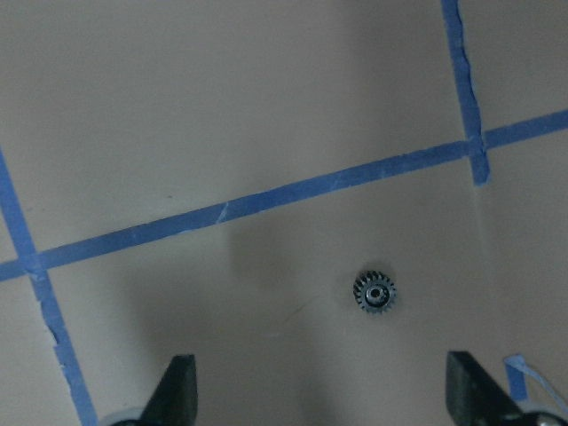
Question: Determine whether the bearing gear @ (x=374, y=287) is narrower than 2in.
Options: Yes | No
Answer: Yes

